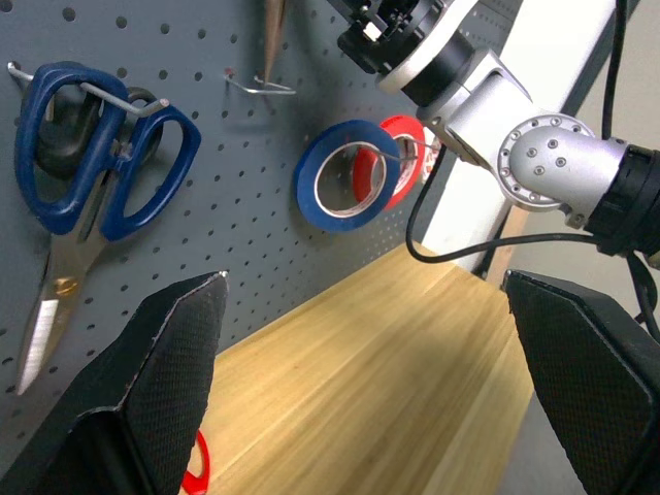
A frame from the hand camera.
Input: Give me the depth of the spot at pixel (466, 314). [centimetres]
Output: It's about 58.0 cm away.
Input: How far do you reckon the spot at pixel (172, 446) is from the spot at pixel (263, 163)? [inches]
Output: Roughly 11.1 in in a straight line.
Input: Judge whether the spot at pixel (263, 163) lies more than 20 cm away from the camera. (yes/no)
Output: yes
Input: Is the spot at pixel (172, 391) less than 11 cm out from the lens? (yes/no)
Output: yes
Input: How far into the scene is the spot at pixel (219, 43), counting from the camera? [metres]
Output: Maybe 0.247 m.
